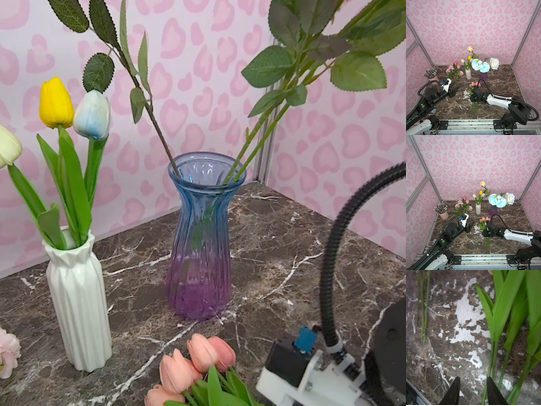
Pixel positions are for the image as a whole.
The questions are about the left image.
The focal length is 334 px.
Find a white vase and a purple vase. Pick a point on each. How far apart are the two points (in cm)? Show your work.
White vase: pixel (79, 311), depth: about 38.3 cm
Purple vase: pixel (201, 244), depth: about 45.8 cm
Offset across the image: about 15.7 cm
Depth offset = 45.8 - 38.3 = 7.5 cm
Total distance = sqrt(offset across the image^2 + depth offset^2) = sqrt(15.7^2 + 7.5^2) = 17.4 cm
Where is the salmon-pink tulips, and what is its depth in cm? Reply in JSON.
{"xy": [174, 373], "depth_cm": 40.0}
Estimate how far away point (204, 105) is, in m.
0.75
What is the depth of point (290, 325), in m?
0.53
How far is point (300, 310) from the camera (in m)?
0.56
